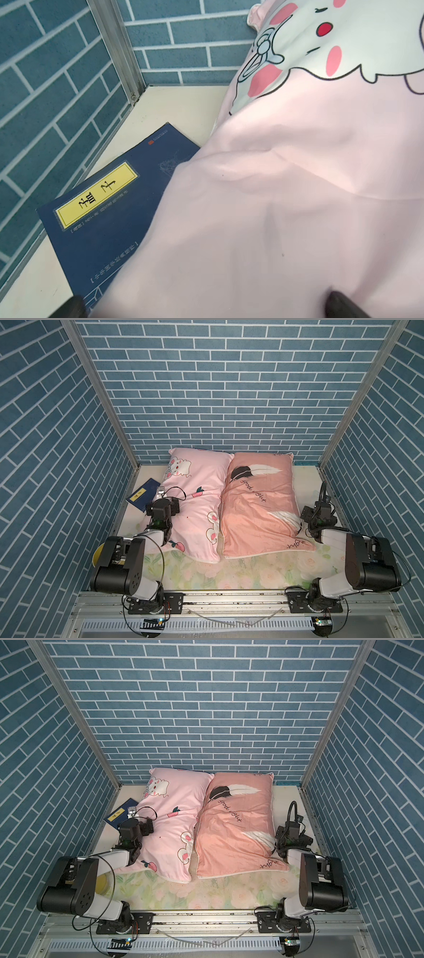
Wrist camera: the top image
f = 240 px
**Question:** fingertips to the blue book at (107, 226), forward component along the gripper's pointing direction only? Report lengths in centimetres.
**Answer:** 13.1 cm

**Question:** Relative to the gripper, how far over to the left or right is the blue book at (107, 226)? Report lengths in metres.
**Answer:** 0.107 m to the left

